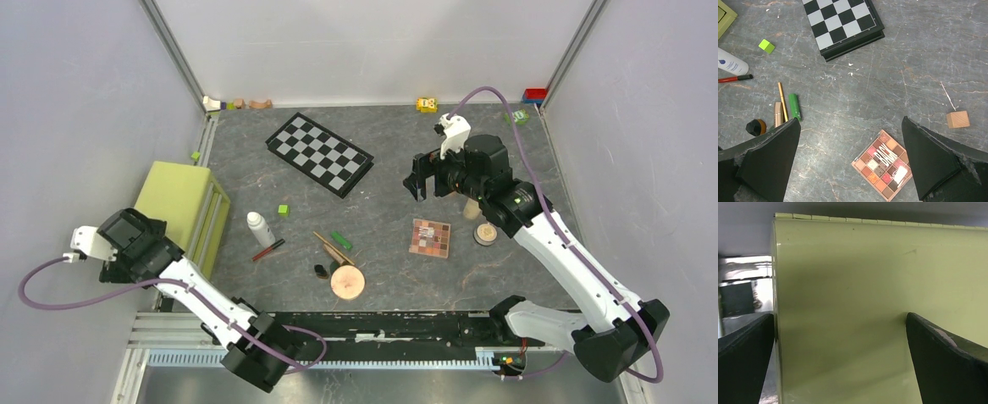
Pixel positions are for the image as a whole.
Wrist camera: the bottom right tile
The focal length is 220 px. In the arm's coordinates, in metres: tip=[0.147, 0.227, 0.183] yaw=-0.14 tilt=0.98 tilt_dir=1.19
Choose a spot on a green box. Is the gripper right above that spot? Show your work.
Green box: pixel (910, 269)
Spot straight below the gripper: (840, 318)
Error right in the picture ≈ 0.040 m
Error up in the picture ≈ 0.032 m
Picture right, in the arm's axes = (cos(yaw), sin(yaw)) = (cos(-0.14), sin(-0.14)) = (0.990, -0.140)
Picture up, in the arm's axes = (-sin(yaw), cos(yaw)) = (0.140, 0.990)
Move = error right × picture right + error up × picture up = 0.040 × (0.990, -0.140) + 0.032 × (0.140, 0.990) = (0.044, 0.026) m
New position = tip + move = (0.147, 0.227) + (0.044, 0.026) = (0.191, 0.253) m
Distance to move = √(0.044² + 0.026²) = 0.051 m
Lined up (within 0.02 m)? 0.051 ≥ 0.02, so no
